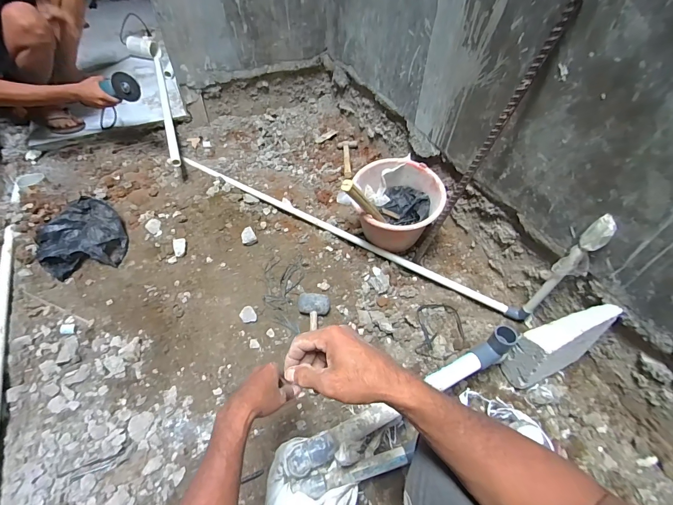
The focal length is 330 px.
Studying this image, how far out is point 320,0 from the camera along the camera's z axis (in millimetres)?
1387

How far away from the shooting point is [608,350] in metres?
0.812

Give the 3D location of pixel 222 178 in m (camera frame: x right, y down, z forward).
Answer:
(-0.451, -0.294, 1.298)

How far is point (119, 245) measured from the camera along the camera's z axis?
3.533 feet

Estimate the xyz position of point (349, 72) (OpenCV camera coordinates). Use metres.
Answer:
(0.059, -0.789, 1.432)

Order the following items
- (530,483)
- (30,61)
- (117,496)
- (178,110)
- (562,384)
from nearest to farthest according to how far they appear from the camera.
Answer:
(530,483)
(117,496)
(562,384)
(30,61)
(178,110)

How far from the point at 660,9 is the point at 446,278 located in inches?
28.12

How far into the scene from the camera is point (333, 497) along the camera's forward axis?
0.620 metres

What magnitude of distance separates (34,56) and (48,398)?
3.744 ft

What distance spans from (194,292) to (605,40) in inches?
44.82

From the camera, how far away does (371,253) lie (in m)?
1.117

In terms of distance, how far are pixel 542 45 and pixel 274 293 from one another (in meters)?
0.899

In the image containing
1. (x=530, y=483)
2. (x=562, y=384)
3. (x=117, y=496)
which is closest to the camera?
(x=530, y=483)

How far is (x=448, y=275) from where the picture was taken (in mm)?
1068

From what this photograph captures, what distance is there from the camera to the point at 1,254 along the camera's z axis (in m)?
1.023

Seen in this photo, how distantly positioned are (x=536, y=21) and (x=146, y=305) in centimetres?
120.7

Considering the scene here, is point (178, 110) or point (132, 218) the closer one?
point (132, 218)

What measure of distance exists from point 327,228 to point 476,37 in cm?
68.9

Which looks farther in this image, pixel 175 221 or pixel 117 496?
pixel 175 221

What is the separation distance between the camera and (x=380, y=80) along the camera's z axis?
124.8 centimetres

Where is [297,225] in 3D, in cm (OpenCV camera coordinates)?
(-14.3, -10.0, 119.9)

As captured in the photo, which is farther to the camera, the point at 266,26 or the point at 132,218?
the point at 266,26

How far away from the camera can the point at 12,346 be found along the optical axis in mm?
849
